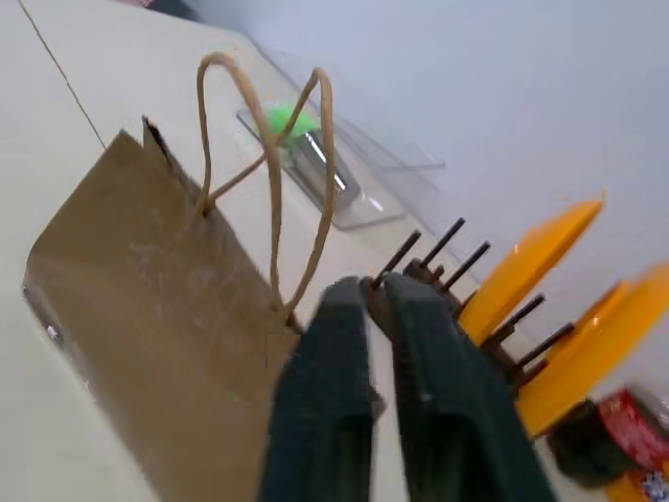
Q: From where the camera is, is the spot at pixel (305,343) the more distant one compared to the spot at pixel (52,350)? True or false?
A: false
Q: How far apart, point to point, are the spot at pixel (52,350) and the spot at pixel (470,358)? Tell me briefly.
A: Around 244 millimetres.
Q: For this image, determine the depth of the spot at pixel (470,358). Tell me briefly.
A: About 67 millimetres.
